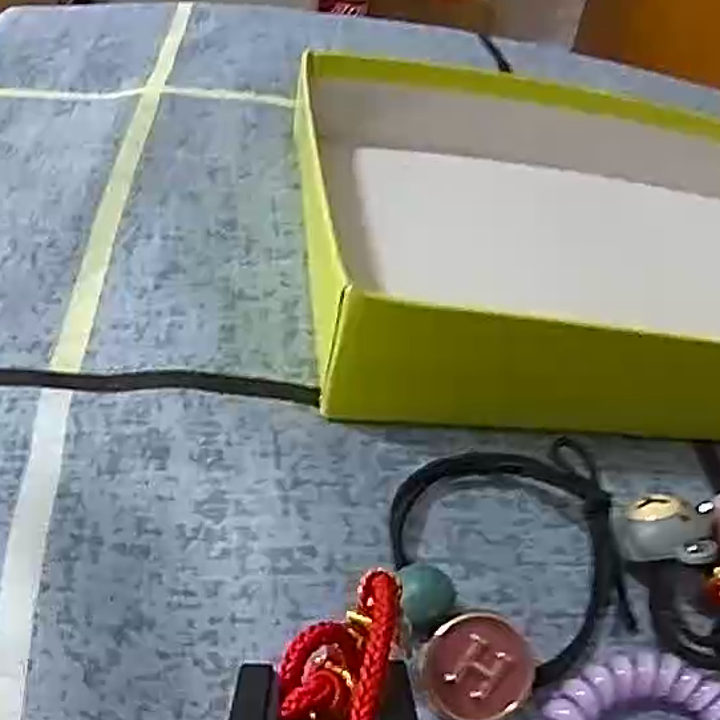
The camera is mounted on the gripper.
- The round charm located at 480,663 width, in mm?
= 19
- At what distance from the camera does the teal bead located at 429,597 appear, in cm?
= 14.1
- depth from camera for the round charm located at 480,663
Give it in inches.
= 5.4
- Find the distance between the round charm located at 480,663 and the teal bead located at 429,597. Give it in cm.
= 1.5
